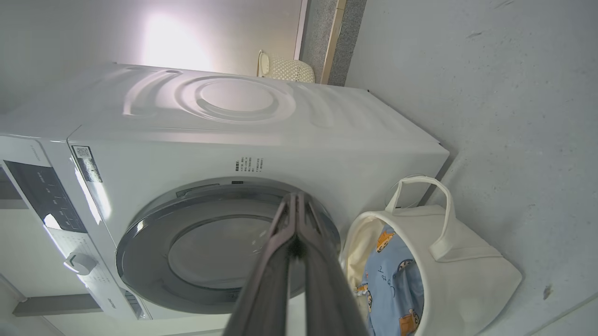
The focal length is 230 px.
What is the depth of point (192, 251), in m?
0.55
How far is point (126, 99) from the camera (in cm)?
42.1
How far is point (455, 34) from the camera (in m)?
0.51
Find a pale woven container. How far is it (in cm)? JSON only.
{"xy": [285, 70], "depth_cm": 98.8}
